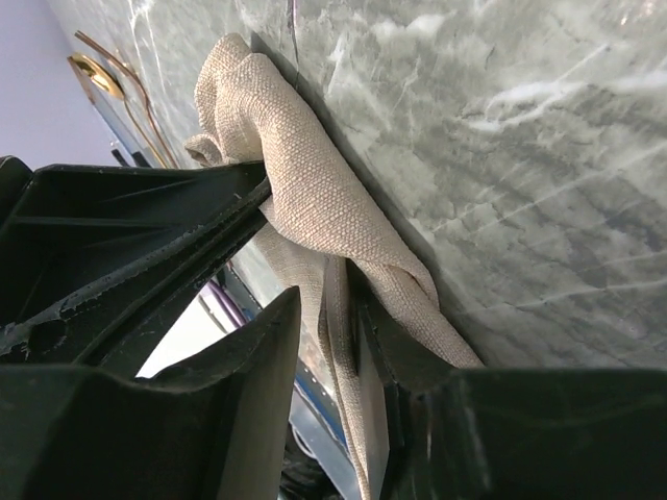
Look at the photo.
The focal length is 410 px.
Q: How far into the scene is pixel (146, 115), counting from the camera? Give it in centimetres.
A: 33.5 centimetres
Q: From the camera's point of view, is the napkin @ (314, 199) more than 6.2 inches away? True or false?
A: False
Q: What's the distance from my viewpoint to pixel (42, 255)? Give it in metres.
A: 0.130 metres
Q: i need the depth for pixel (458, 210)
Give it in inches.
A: 3.6 inches
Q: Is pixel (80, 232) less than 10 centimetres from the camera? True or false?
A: False
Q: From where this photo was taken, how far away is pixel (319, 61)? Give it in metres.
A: 0.104 metres
